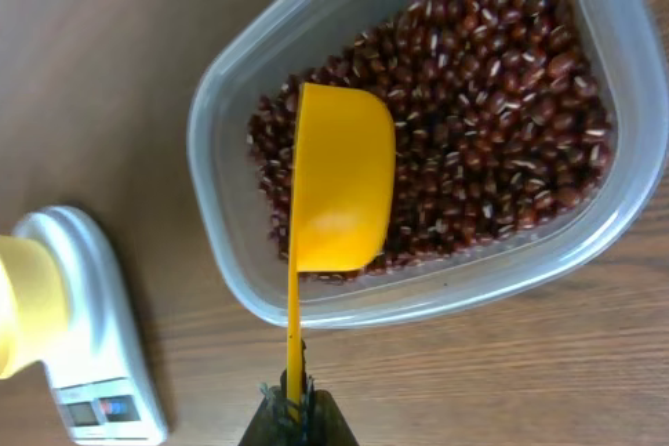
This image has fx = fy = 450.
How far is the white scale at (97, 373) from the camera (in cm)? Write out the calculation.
Actual span ≈ 21.8 cm
Edge pixels: (48, 207), (119, 445)
Span in the image = √((119 - 48)² + (445 - 207)²) = 248 px
Distance from the camera = focal length × actual span / span in the image = 450 × 21.8 / 248 = 39.6 cm
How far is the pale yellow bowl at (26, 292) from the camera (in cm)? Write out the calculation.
Actual span ≈ 10.3 cm
Edge pixels: (2, 237), (20, 368)
Span in the image = √((20 - 2)² + (368 - 237)²) = 132 px
Distance from the camera = focal length × actual span / span in the image = 450 × 10.3 / 132 = 35.1 cm
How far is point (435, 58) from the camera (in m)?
0.160
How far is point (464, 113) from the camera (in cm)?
16.1
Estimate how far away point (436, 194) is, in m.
0.169
